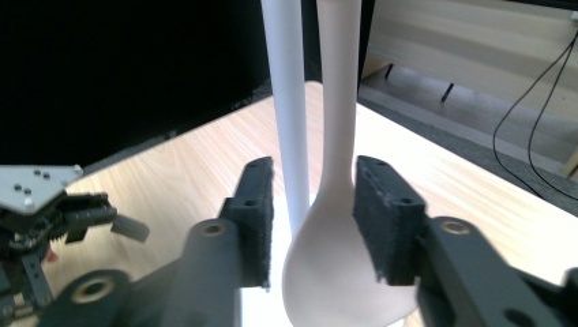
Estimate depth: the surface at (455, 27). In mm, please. About 1332 mm
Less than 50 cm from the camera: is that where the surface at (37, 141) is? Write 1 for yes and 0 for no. 0
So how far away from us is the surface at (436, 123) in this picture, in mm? About 1688 mm
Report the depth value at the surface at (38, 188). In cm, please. About 25.3 cm
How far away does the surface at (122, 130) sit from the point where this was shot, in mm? About 761 mm
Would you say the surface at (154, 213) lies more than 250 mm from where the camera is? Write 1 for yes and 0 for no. 1
